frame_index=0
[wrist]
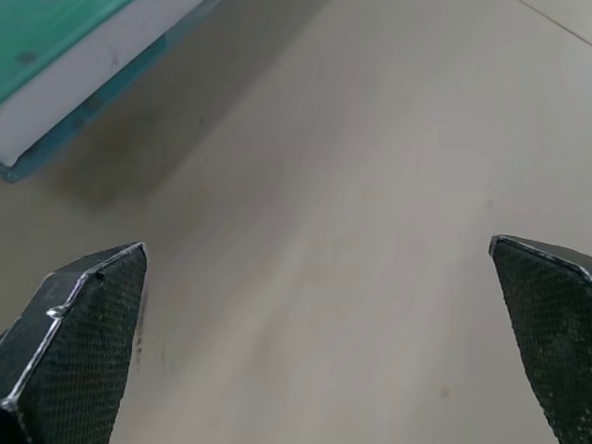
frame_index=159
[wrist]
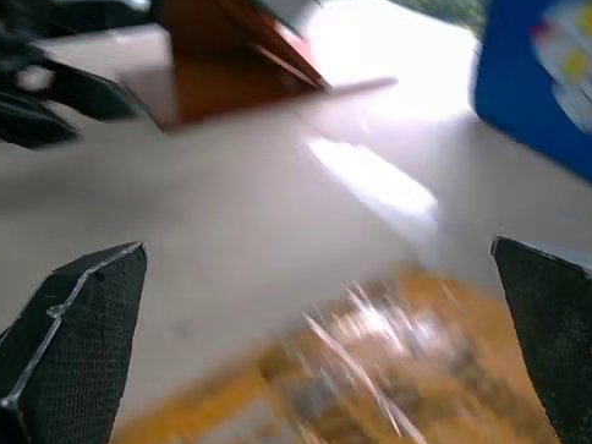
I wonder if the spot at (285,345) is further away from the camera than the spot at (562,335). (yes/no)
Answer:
yes
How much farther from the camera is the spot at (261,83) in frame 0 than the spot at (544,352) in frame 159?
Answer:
11.4 cm
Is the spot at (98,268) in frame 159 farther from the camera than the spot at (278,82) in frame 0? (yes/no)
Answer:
no
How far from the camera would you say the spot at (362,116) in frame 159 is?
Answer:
about 47.8 cm
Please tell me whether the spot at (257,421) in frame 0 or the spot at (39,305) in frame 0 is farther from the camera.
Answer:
the spot at (257,421) in frame 0
